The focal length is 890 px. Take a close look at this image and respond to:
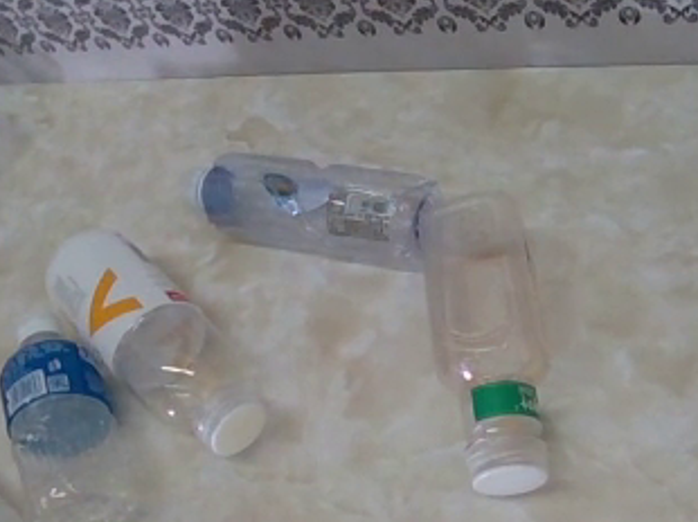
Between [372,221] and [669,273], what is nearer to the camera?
[669,273]

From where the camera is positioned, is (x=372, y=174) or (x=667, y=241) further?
(x=372, y=174)

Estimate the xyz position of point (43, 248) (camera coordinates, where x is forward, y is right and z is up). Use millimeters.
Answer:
(695, -237, 9)

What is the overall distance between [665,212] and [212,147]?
1.115 feet

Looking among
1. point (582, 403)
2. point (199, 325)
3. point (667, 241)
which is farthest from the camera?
point (199, 325)

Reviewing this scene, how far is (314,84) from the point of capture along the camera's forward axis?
0.683m

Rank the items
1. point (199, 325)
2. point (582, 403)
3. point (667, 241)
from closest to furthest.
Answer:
point (582, 403)
point (667, 241)
point (199, 325)

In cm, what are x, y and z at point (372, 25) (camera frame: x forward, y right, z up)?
(62.7, 1.7, 16.3)

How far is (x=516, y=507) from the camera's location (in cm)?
45.6

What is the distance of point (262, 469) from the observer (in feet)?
1.717

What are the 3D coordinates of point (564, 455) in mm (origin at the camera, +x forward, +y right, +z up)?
(462, 114, -103)

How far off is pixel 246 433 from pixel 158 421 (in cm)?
8.3

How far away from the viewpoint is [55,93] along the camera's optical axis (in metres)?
0.797

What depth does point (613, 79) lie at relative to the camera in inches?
22.89

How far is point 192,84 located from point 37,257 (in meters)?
0.187

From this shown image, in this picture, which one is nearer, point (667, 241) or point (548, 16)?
point (667, 241)

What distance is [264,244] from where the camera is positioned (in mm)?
613

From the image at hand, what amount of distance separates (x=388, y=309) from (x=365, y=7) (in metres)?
0.212

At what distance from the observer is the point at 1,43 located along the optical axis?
0.778 meters

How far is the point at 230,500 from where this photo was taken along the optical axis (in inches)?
20.42

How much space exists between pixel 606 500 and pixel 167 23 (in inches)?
18.76

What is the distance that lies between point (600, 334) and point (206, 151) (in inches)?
13.43

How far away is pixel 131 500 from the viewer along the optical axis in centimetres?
53.1
